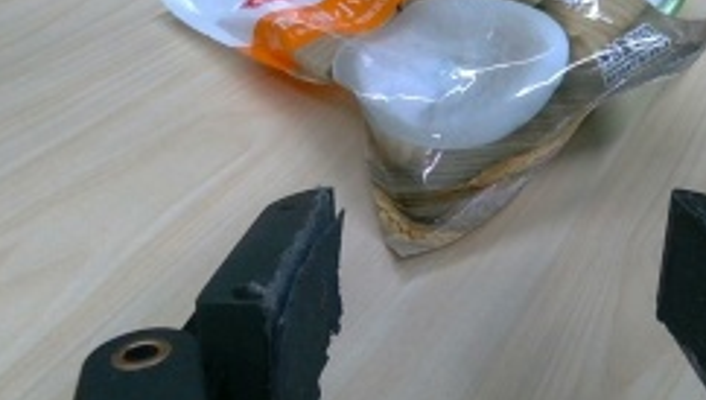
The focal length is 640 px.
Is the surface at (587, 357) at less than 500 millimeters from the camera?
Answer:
Yes
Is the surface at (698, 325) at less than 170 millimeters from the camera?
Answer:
Yes
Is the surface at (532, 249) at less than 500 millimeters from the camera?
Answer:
Yes
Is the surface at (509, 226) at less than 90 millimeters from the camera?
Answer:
No
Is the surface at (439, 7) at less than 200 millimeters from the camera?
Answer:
No
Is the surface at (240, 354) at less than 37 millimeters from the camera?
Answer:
No
